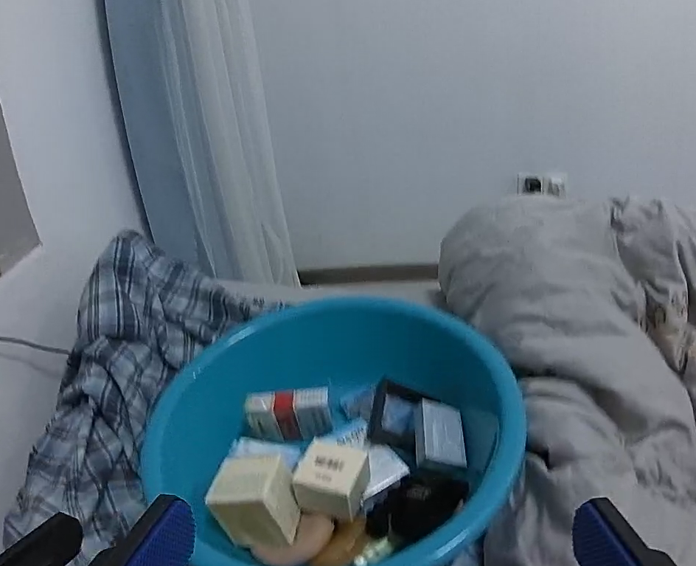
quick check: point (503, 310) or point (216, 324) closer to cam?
point (503, 310)

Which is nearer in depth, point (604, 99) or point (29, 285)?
point (29, 285)

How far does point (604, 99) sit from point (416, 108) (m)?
roughly 0.613 m

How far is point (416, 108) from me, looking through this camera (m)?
roughly 1.351 m

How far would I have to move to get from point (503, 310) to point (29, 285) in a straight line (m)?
roughly 0.725 m

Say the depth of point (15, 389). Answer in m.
roughly 0.573 m

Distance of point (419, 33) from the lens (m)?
roughly 1.228 m

